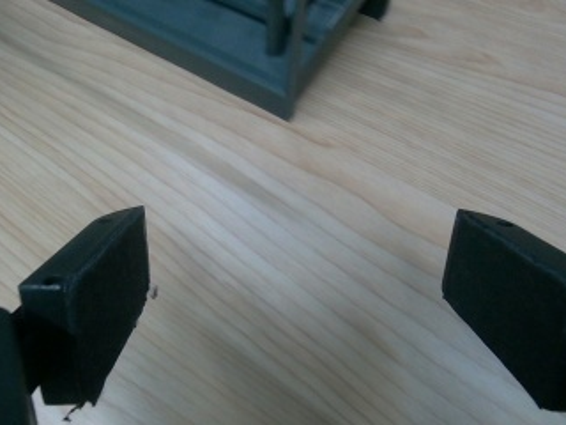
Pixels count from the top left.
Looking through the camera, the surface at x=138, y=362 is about 0.118 m away.
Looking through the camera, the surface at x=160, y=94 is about 0.179 m away.
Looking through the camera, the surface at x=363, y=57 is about 0.197 m away.
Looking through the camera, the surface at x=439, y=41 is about 0.204 m away.
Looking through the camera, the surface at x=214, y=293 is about 0.130 m away.
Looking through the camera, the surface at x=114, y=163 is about 0.157 m away.
